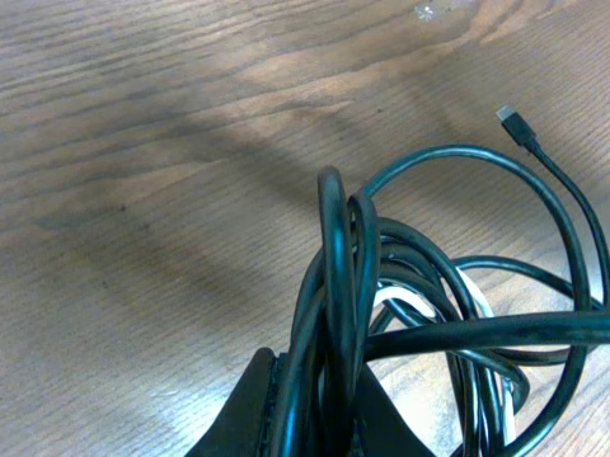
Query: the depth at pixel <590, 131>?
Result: 355 millimeters.
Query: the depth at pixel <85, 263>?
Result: 226 millimeters.
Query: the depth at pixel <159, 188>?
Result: 245 millimeters.
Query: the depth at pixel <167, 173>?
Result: 248 millimeters.
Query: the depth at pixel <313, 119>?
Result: 283 millimeters.
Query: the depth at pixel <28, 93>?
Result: 237 millimeters.
